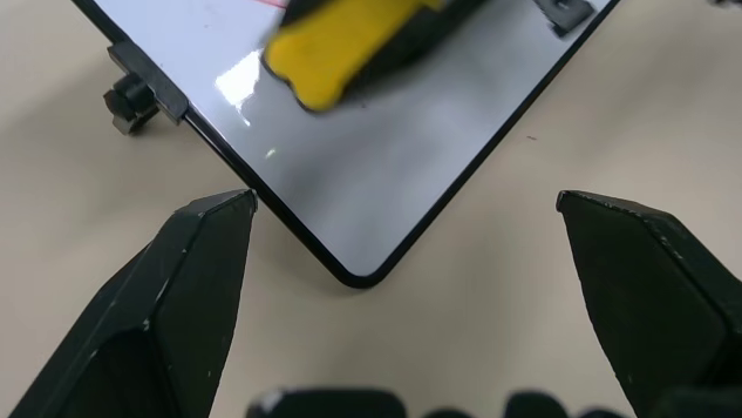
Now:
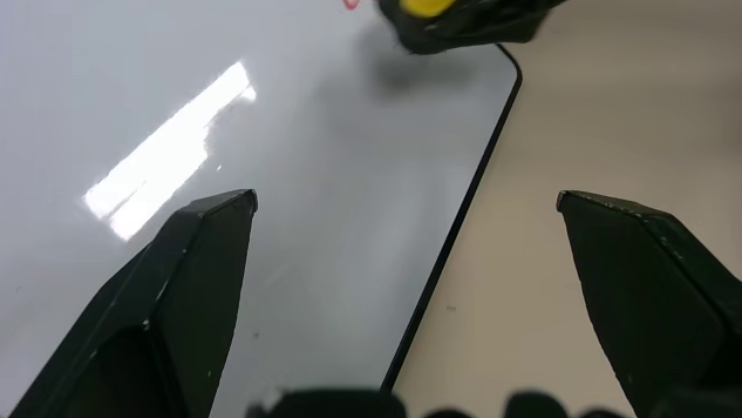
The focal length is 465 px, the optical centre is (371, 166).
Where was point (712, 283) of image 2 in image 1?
on the gripper
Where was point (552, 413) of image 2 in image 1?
on the gripper
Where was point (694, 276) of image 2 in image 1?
on the gripper
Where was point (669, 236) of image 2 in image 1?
on the gripper
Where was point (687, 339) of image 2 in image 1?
on the gripper
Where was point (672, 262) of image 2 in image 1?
on the gripper
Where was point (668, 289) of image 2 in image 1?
on the gripper
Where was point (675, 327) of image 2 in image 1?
on the gripper
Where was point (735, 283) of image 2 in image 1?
on the gripper
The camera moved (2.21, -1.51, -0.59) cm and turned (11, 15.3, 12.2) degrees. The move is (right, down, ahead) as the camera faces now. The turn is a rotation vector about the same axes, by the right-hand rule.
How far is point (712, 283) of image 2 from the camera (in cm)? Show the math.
Same point in image 1: it moves with the camera, so can't triangulate
Depth ≈ 6.4 cm
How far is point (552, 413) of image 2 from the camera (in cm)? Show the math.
Same point in image 1: it moves with the camera, so can't triangulate
Depth ≈ 5.7 cm
